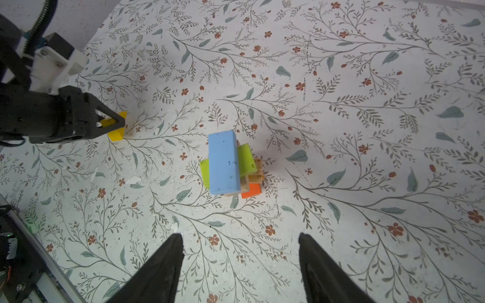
(1) After rotating the image 360 degrees, does the flat yellow block at pixel 117,136 appear to the left of the green block at pixel 246,159?
A: yes
B: no
Solution: A
(2) An instruction says 'move ___ from the flat yellow block at pixel 117,136 to reach the flat blue block at pixel 223,162' in the camera's view. Which word would make it wrong, right or left?
A: left
B: right
Solution: A
(3) If a radar at the camera scanned the scene, which of the flat yellow block at pixel 117,136 or the flat blue block at pixel 223,162 would give the longer echo delay?
A: the flat yellow block
B: the flat blue block
Solution: A
(4) Which of the flat yellow block at pixel 117,136 or the flat blue block at pixel 223,162 would a ball rolled straight from the camera at constant speed hit first, if aimed at each in turn?
A: the flat yellow block
B: the flat blue block
Solution: B
